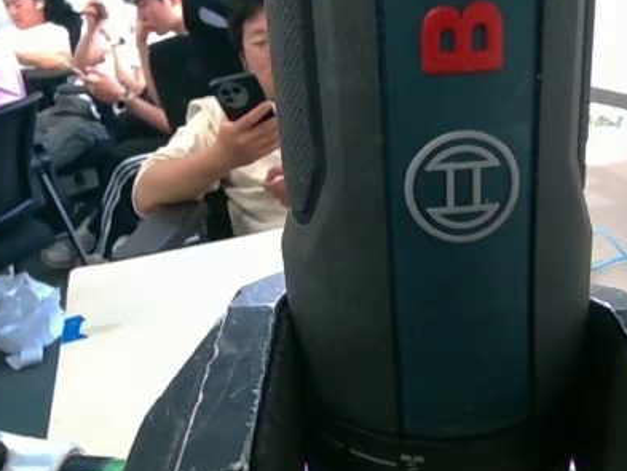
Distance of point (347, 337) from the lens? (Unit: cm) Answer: 7.0 cm, roughly.
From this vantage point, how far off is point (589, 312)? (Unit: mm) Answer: I'd estimate 76 mm.
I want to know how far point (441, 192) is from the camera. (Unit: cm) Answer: The depth is 6.1 cm.
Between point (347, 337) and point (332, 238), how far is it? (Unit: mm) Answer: approx 12 mm
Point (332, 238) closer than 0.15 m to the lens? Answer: Yes.
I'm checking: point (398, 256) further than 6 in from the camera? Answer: No.
